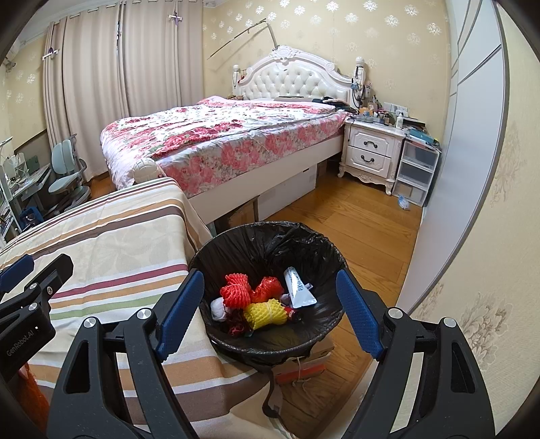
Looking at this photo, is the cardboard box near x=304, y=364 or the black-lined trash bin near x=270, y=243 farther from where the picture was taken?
The cardboard box
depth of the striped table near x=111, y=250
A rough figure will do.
26 cm
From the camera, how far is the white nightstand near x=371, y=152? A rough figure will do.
153 cm
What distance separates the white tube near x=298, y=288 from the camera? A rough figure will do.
37 cm
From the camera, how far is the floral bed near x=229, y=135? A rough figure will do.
86 cm
